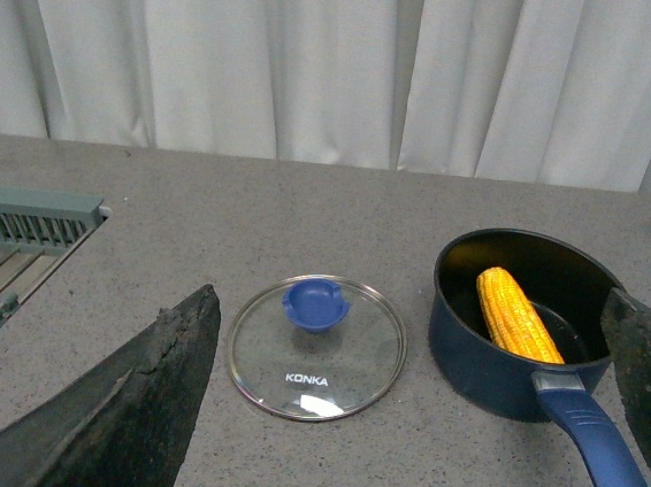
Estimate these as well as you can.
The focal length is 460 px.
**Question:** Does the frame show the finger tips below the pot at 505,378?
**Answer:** No.

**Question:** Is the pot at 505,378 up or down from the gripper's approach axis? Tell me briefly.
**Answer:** Shift down.

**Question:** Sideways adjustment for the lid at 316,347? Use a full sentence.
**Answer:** The horizontal offset in the image from the tool tip to the lid at 316,347 is 55 millimetres to the left.

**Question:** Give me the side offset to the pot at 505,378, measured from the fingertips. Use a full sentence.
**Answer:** Centering the tool tip on the pot at 505,378 calls for a sideways translation of 98 millimetres to the right.

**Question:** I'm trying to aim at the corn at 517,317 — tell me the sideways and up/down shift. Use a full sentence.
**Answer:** Depth aside, aligning with the corn at 517,317 needs a move of 122 millimetres to the right and 207 millimetres down.

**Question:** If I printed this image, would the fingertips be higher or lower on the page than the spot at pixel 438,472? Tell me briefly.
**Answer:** In the image, the fingertips appear higher than the spot at pixel 438,472.

